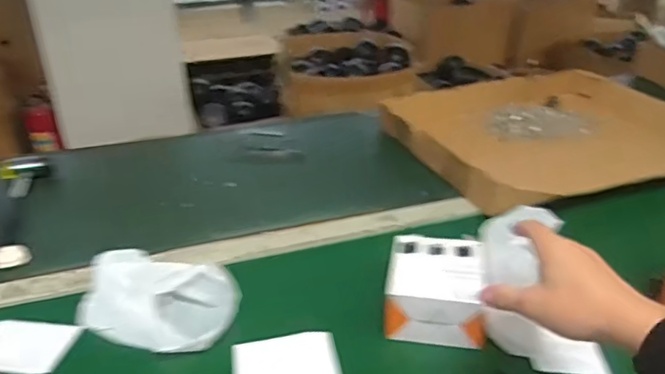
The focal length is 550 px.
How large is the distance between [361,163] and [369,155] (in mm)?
54

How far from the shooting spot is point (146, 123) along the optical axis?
238.9 cm

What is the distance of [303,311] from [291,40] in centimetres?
176.1

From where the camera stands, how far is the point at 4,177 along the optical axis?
896 millimetres

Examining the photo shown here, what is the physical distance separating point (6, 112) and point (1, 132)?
103mm

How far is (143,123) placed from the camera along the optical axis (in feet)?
7.809

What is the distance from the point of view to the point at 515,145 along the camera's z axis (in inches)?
41.20

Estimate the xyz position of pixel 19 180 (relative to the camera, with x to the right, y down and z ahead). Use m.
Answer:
(-0.492, -0.010, 0.858)

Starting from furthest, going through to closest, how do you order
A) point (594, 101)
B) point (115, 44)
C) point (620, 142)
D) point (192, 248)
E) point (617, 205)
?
point (115, 44) → point (594, 101) → point (620, 142) → point (192, 248) → point (617, 205)

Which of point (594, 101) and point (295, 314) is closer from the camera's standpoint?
point (295, 314)

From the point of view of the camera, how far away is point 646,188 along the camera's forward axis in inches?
22.71

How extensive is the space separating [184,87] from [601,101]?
1778mm

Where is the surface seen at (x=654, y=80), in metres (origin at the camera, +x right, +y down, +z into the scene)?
(0.798, -0.264, 1.346)

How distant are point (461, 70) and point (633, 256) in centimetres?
211.5

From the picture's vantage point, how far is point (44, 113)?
8.124ft

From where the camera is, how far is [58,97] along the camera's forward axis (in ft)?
7.521

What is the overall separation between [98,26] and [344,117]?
1.530 meters

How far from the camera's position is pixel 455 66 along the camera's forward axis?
2575mm

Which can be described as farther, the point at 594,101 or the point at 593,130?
the point at 594,101

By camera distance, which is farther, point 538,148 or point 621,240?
point 538,148

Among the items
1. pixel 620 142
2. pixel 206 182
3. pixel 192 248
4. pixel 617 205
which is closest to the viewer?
pixel 617 205

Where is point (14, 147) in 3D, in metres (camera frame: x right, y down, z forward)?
(-1.411, -0.177, 2.424)

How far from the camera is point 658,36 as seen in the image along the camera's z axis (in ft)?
4.662
